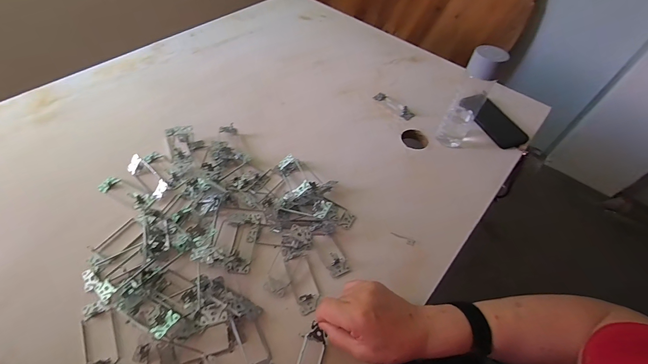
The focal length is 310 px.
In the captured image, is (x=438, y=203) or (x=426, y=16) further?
(x=426, y=16)

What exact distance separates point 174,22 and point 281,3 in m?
0.851

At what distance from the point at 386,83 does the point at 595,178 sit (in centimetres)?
132.4

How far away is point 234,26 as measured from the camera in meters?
0.876

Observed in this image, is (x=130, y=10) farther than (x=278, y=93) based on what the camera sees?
Yes

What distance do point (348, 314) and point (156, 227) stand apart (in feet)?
1.113

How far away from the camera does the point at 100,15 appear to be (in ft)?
4.434

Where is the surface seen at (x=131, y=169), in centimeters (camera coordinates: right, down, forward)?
(-35.0, -2.3, 56.2)

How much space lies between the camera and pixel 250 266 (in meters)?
0.475

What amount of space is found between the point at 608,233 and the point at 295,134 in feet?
4.956

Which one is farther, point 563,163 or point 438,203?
point 563,163

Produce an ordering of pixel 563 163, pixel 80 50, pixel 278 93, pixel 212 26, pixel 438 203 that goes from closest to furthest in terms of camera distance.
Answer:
1. pixel 438 203
2. pixel 278 93
3. pixel 212 26
4. pixel 80 50
5. pixel 563 163

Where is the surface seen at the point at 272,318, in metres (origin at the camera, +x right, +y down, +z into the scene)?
(-0.072, 0.192, 0.433)

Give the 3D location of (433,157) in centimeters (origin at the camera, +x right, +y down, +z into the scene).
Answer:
(22.8, -5.2, 64.3)

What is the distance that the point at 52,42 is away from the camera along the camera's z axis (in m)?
1.254

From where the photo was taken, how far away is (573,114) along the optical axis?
4.705ft

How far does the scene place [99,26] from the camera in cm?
136.5

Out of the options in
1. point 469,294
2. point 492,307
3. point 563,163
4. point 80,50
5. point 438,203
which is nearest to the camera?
point 492,307

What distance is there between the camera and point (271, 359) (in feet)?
1.321

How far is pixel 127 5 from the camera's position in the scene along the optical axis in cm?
141.1

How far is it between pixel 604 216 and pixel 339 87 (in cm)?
137.9

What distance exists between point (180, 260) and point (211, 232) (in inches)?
2.49

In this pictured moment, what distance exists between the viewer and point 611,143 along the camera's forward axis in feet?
4.411
